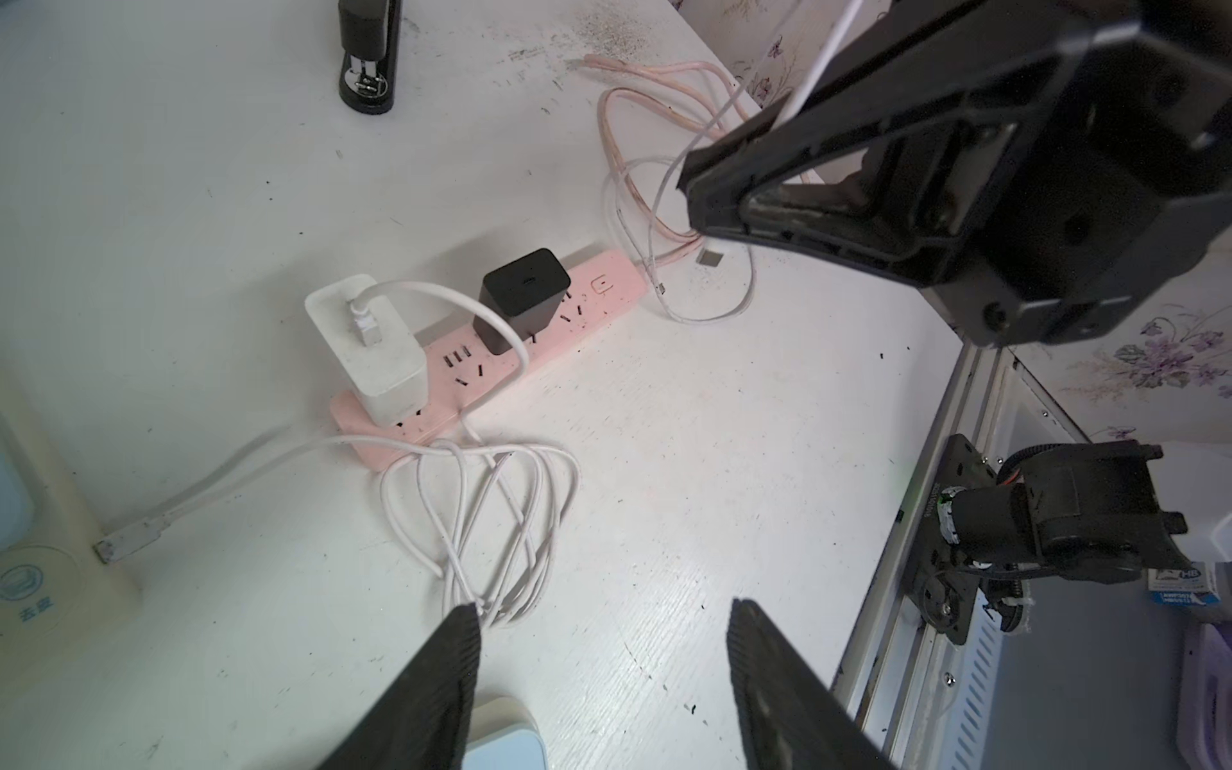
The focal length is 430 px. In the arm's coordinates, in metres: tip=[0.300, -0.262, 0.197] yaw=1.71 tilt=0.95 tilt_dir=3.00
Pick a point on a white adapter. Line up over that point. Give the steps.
White adapter: pixel (387, 367)
Where the gripper would land: (497, 603)
Gap right in the picture ≈ -0.069 m
Gap up in the picture ≈ 0.093 m
Picture right, in the arm's axes = (cos(yaw), sin(yaw)) = (cos(1.71), sin(1.71)) = (-0.139, 0.990)
Picture up, in the arm's axes = (-sin(yaw), cos(yaw)) = (-0.990, -0.139)
Move = gap right × picture right + gap up × picture up = -0.069 × (-0.139, 0.990) + 0.093 × (-0.990, -0.139) = (-0.082, -0.081) m
Target = tip + move = (0.300, -0.262) + (-0.082, -0.081) = (0.218, -0.343) m
Distance to move = √((-0.082)² + (-0.081)²) = 0.115 m
Lined up to begin with (within 0.02 m)? 0.115 ≥ 0.02, so no
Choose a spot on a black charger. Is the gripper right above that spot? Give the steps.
Black charger: pixel (523, 290)
Where the gripper would land: (497, 603)
Gap right in the picture ≈ -0.010 m (as if seen from straight overhead; perspective puts the point's pixel right of the landing spot)
Gap up in the picture ≈ 0.150 m
Picture right, in the arm's axes = (cos(yaw), sin(yaw)) = (cos(1.71), sin(1.71)) = (-0.139, 0.990)
Picture up, in the arm's axes = (-sin(yaw), cos(yaw)) = (-0.990, -0.139)
Move = gap right × picture right + gap up × picture up = -0.010 × (-0.139, 0.990) + 0.150 × (-0.990, -0.139) = (-0.147, -0.031) m
Target = tip + move = (0.300, -0.262) + (-0.147, -0.031) = (0.153, -0.293) m
Distance to move = √((-0.147)² + (-0.031)²) = 0.150 m
Lined up (within 0.02 m)? 0.150 ≥ 0.02, so no
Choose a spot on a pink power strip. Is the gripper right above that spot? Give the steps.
Pink power strip: pixel (609, 284)
Where the gripper would land: (497, 603)
Gap right in the picture ≈ 0.060 m
Gap up in the picture ≈ 0.206 m
Picture right, in the arm's axes = (cos(yaw), sin(yaw)) = (cos(1.71), sin(1.71)) = (-0.139, 0.990)
Picture up, in the arm's axes = (-sin(yaw), cos(yaw)) = (-0.990, -0.139)
Move = gap right × picture right + gap up × picture up = 0.060 × (-0.139, 0.990) + 0.206 × (-0.990, -0.139) = (-0.212, 0.031) m
Target = tip + move = (0.300, -0.262) + (-0.212, 0.031) = (0.088, -0.231) m
Distance to move = √((-0.212)² + 0.031²) = 0.214 m
Lined up (within 0.02 m)? 0.214 ≥ 0.02, so no
